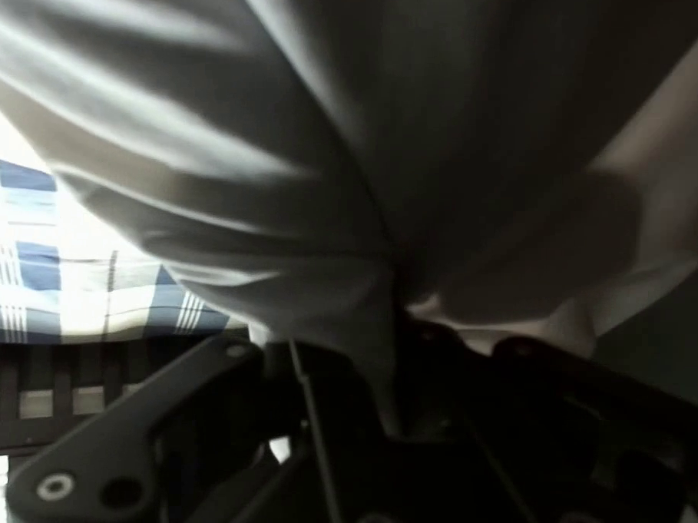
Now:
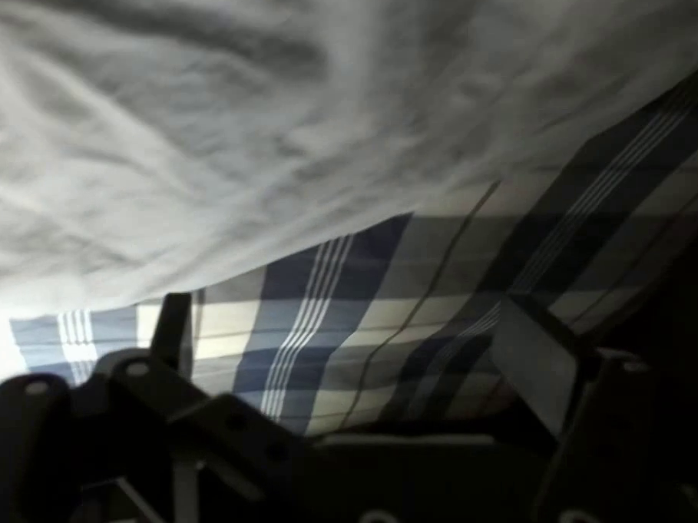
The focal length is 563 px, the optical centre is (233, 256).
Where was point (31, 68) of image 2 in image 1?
out of view
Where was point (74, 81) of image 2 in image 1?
out of view
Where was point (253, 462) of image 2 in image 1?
on the gripper
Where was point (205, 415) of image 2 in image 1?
on the gripper
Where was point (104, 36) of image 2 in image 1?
out of view
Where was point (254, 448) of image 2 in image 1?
on the gripper
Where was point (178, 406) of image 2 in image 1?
on the gripper
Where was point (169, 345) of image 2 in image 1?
on the gripper
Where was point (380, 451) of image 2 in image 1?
on the gripper
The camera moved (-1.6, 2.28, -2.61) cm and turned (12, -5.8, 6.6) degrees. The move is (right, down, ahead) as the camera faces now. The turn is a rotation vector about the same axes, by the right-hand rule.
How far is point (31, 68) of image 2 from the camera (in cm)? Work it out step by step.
Match in image 1: out of view, so can't triangulate
Depth ≈ 23.8 cm
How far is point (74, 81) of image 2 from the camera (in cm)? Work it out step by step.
Match in image 1: out of view, so can't triangulate
Depth ≈ 24.5 cm
